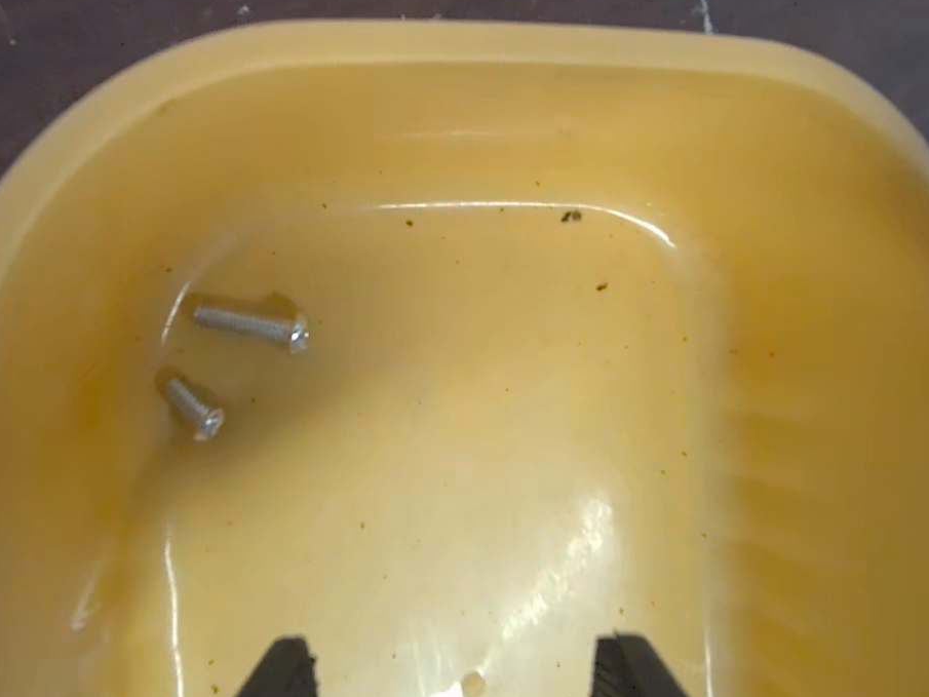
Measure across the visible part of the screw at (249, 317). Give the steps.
True size ≈ 2.4 cm
Edge pixels: (198, 303), (309, 335)
Apparent size = √((309 - 198)² + (335 - 303)²) = 116 px
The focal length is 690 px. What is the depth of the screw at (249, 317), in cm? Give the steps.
Depth = focal length · true size / apparent size = 690 · 2.4 / 116 = 14.3 cm
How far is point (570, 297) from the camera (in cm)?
17.0
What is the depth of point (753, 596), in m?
0.170
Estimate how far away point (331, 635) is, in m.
0.155
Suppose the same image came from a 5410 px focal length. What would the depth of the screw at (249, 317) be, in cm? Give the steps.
Depth = focal length · true size / apparent size = 5410 · 2.4 / 116 = 111.9 cm
